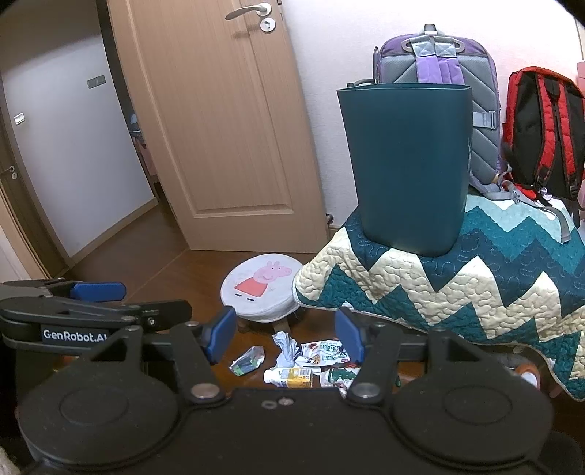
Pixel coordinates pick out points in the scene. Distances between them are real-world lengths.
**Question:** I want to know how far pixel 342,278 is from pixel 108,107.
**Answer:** 225.5 centimetres

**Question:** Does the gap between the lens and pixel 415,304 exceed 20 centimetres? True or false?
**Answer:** true

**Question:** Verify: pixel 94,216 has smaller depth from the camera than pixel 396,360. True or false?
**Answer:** false

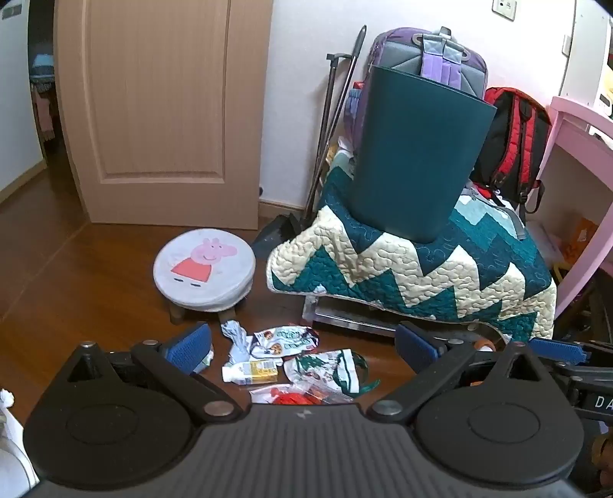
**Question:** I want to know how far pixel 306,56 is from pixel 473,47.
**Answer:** 52.2 centimetres

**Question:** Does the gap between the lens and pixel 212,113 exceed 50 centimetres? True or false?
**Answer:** true

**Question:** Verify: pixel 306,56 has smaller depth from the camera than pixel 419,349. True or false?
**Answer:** false

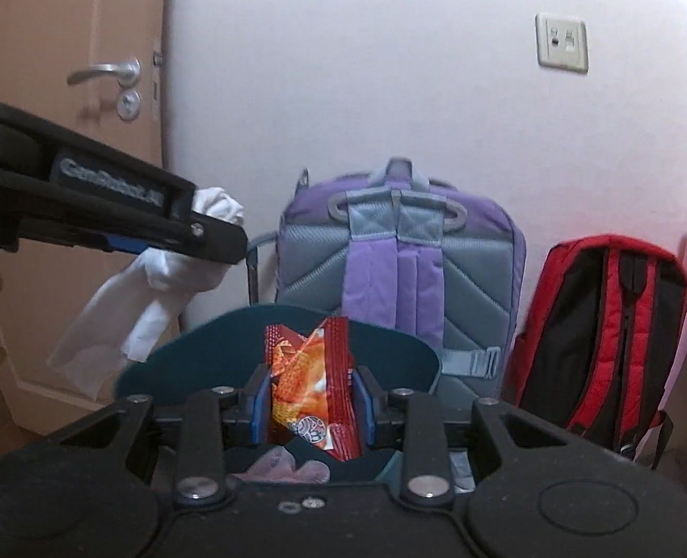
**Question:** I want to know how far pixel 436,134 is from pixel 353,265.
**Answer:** 28.2 centimetres

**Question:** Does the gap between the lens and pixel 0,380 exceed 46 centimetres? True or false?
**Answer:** true

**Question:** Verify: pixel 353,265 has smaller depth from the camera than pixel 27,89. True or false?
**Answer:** true

